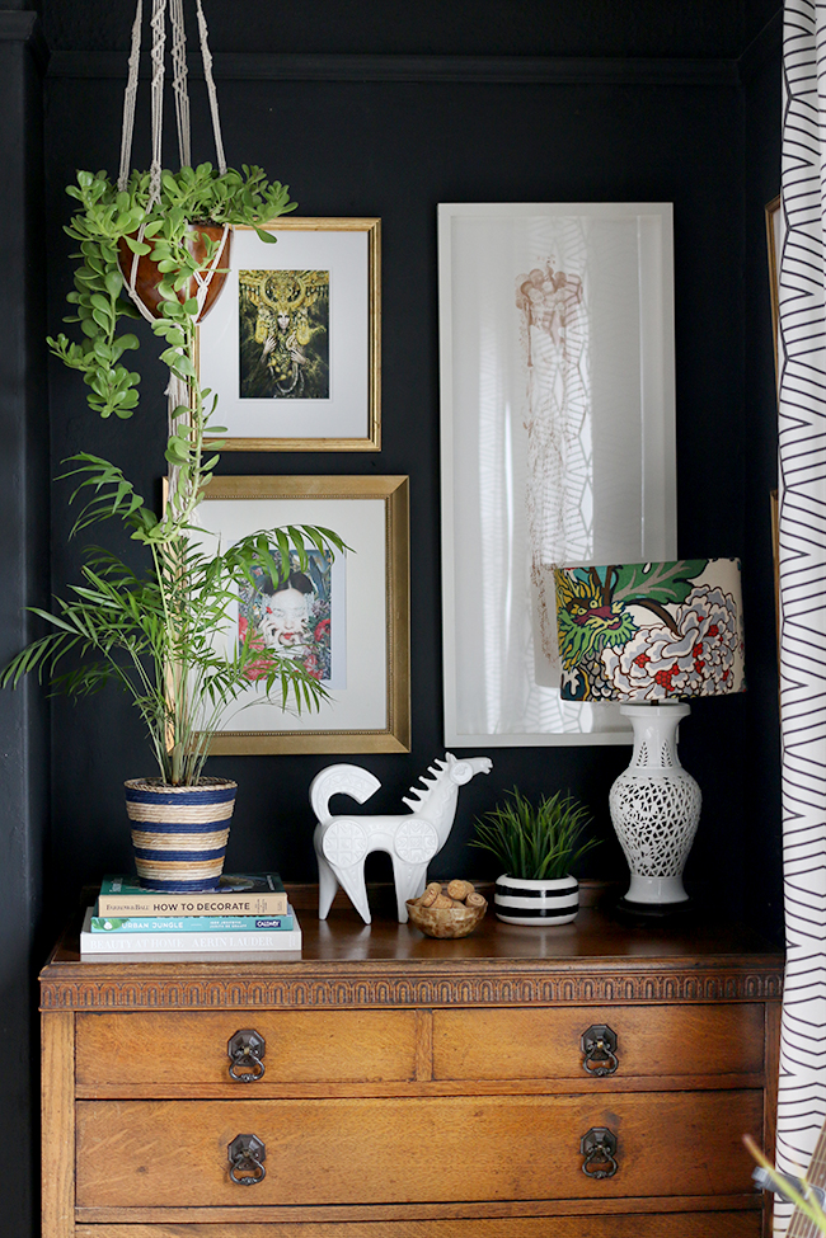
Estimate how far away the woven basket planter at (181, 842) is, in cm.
209.0
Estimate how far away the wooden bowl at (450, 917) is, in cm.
211.5
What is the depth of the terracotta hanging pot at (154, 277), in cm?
207.4
